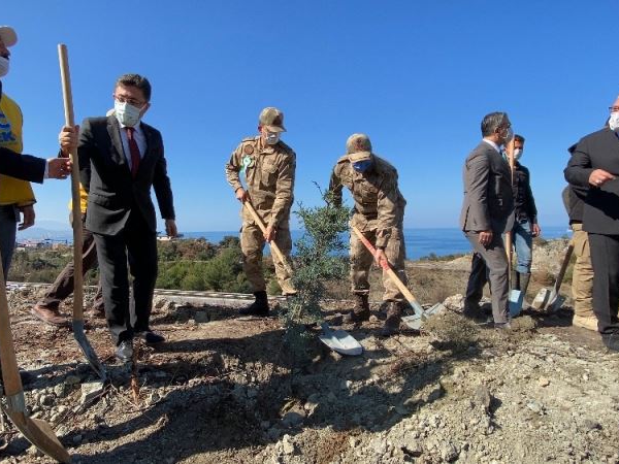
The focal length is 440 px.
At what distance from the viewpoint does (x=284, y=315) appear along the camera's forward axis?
12.7ft

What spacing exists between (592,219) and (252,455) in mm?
3455

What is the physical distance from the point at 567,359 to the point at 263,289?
2.90m

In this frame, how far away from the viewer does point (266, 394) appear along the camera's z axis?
124 inches

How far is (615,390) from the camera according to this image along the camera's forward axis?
322cm

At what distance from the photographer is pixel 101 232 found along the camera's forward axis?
316cm

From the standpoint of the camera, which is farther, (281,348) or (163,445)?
(281,348)

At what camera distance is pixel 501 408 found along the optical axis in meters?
2.94

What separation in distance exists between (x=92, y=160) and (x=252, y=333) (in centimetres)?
210

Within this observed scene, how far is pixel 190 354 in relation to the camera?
3.46 m

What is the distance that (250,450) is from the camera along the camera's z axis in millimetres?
2527

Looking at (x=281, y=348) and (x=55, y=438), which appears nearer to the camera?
(x=55, y=438)

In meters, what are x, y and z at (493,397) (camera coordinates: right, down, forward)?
(1.22, 1.10, 3.03)

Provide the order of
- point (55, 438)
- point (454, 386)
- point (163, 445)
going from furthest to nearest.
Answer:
1. point (454, 386)
2. point (163, 445)
3. point (55, 438)

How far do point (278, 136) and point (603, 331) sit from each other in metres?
3.51

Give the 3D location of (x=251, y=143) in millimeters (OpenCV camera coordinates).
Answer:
(-680, -1015, 4971)

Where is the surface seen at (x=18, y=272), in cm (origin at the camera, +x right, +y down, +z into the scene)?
(-747, 104, 1054)

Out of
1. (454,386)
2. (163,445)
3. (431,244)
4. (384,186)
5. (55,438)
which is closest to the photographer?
(55,438)

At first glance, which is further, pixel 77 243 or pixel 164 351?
pixel 164 351

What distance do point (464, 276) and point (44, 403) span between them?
448 inches

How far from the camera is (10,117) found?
3.01 m

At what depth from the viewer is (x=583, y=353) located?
392 cm

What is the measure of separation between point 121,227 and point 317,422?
1979 millimetres
